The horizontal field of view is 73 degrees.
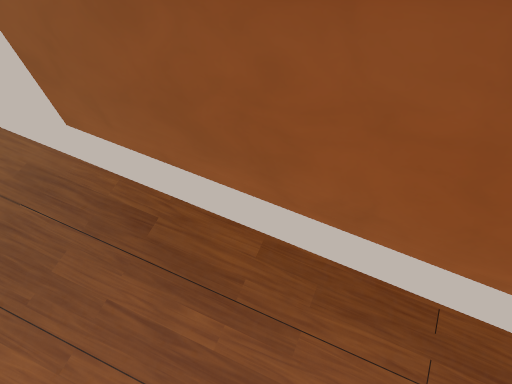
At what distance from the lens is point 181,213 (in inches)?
82.92

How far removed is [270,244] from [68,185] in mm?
1326

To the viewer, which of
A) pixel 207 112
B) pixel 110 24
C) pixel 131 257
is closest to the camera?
pixel 110 24

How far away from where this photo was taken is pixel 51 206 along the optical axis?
2.126m

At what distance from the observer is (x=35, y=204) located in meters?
2.132

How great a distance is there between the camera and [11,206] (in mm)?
2124

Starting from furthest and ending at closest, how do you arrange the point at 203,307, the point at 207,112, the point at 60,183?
the point at 60,183
the point at 203,307
the point at 207,112

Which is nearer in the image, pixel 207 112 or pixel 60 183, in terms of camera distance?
pixel 207 112

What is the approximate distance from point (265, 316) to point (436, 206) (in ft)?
3.231

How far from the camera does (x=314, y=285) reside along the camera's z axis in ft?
6.211

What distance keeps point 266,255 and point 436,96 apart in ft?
3.978

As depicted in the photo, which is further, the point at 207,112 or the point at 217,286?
the point at 217,286

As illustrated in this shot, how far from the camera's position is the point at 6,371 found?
1.680m

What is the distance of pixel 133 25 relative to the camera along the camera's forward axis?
4.537 feet

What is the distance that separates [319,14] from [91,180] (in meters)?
1.772

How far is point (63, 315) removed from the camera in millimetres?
1809

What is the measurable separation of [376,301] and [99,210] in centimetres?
167.6

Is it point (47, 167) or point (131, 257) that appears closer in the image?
point (131, 257)

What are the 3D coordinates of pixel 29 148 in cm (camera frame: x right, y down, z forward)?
(-152.1, -29.2, 234.3)

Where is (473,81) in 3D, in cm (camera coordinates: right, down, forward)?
(62.8, -31.9, 100.7)

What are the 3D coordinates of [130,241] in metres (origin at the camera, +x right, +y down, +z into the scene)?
(-0.725, 0.286, 2.015)

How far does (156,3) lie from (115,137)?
1.223 meters

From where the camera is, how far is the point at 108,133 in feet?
7.474
